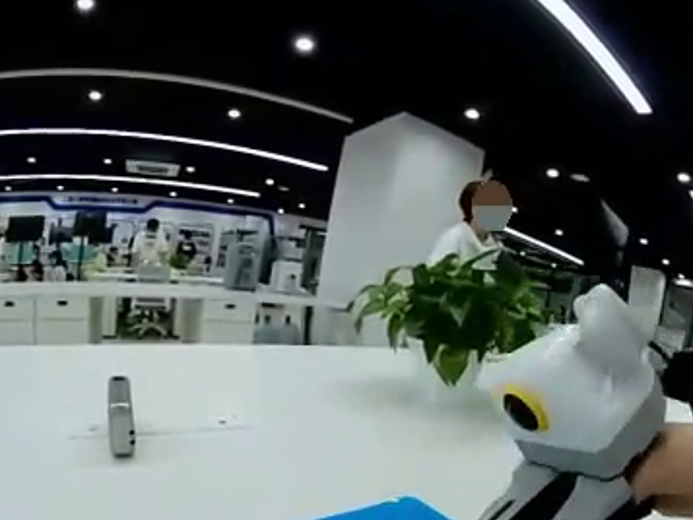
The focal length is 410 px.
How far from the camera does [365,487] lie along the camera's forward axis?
0.41m

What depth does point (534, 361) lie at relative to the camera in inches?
6.42

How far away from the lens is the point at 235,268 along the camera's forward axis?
3374mm

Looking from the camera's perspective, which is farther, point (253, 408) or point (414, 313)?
point (414, 313)

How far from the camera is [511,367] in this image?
174 mm

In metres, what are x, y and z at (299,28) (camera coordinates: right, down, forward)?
(-0.386, -1.714, 2.631)

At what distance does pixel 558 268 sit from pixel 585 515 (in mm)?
4890

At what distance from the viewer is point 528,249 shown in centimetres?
451.3

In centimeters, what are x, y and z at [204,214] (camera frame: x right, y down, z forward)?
(-193.3, -70.4, 540.3)

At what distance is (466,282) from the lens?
0.73m

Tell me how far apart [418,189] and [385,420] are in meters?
2.78

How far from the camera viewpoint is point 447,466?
18.86 inches

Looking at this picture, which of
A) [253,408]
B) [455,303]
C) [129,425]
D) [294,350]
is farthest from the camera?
[294,350]

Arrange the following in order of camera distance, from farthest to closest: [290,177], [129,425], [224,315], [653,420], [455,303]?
[290,177] → [224,315] → [455,303] → [129,425] → [653,420]

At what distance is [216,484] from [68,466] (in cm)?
18.3

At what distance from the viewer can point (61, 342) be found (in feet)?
6.68

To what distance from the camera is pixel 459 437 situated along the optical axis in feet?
1.96

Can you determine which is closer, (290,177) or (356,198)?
(356,198)

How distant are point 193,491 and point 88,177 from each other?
19.636ft

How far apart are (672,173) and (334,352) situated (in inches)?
137.00

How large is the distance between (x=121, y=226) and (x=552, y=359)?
19.478ft

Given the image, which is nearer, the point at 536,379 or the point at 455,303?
the point at 536,379

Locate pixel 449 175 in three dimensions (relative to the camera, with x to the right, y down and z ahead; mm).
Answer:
(838, -744, 3367)
